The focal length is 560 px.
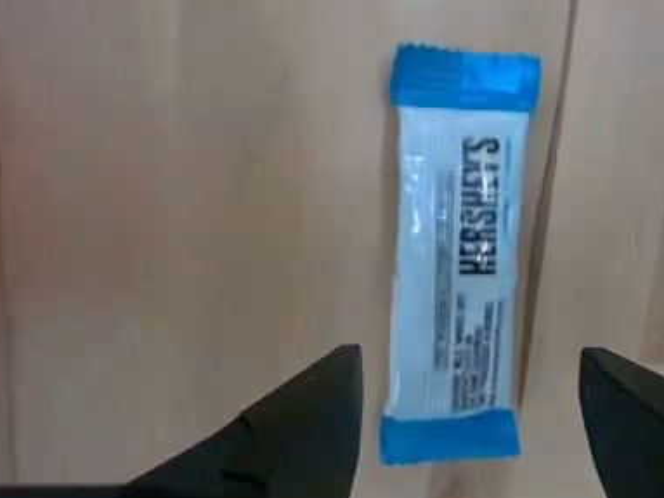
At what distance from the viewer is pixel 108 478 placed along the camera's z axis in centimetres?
13.9

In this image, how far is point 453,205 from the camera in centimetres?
12.5

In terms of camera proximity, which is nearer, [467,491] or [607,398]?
[607,398]

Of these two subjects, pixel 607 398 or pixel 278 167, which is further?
pixel 278 167

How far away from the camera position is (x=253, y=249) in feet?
0.439

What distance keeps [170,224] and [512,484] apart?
111mm

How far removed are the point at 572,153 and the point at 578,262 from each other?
0.028 m

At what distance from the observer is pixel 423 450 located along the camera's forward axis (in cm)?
13.2

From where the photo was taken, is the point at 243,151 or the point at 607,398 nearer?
the point at 607,398

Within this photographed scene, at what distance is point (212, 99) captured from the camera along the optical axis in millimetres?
129

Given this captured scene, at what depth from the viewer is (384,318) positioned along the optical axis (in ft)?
0.452

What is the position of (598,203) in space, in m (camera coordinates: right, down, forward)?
(0.069, -0.012, 0.137)

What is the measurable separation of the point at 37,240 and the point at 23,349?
0.97 inches

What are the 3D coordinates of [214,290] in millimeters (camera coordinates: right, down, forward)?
(-26, 10, 135)

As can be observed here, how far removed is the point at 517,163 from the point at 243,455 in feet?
0.295

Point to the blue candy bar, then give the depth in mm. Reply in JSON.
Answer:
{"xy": [458, 254], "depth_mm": 126}

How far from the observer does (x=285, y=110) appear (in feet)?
0.426

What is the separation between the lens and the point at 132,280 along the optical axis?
0.133 m
